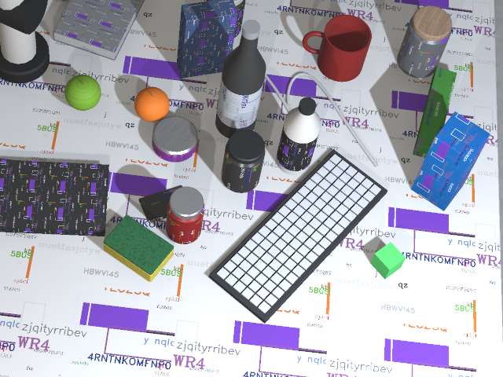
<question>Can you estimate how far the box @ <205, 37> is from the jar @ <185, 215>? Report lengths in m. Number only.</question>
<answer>0.37</answer>
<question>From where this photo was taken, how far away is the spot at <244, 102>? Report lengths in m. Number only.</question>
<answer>2.10</answer>
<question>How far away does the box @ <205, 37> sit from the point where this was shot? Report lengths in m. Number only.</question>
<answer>2.17</answer>
